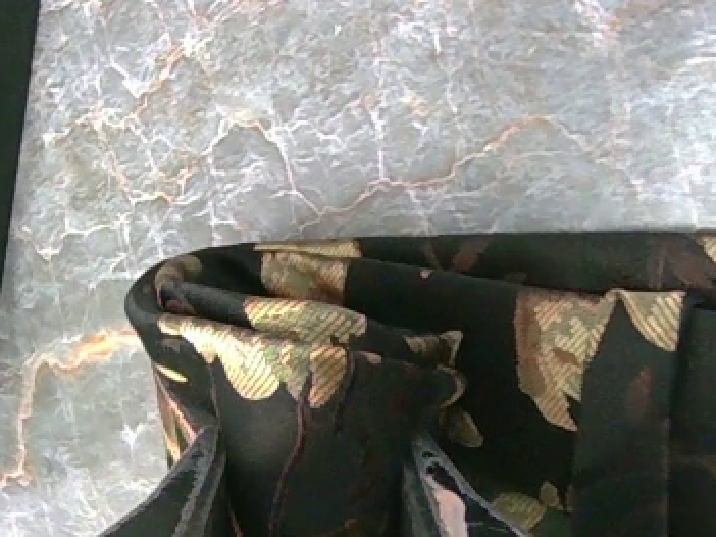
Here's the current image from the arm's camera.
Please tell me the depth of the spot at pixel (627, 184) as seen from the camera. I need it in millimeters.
134 millimeters
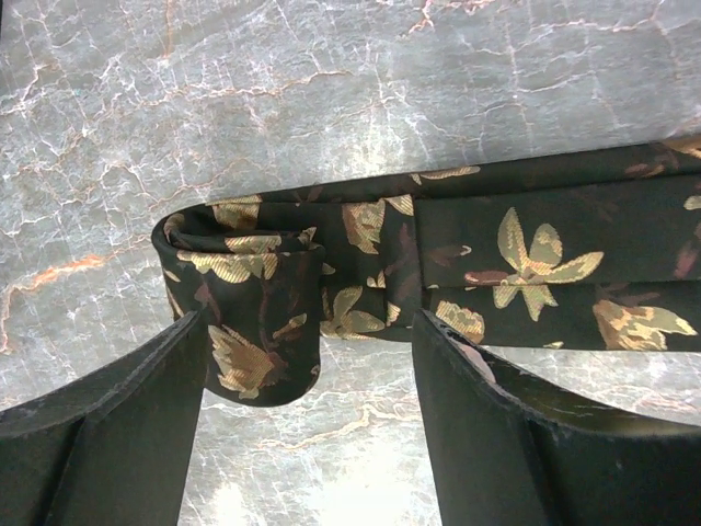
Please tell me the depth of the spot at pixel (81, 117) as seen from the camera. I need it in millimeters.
217 millimeters
